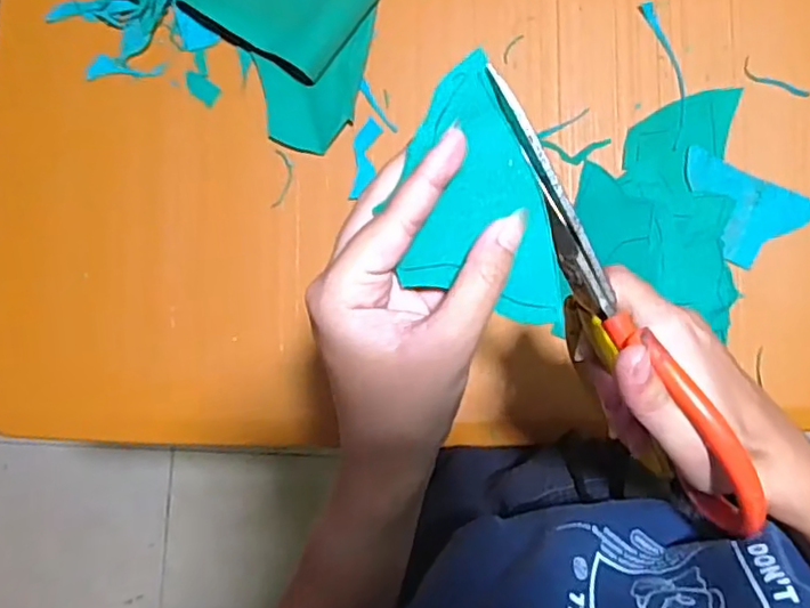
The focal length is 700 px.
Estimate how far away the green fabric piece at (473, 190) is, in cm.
26.0
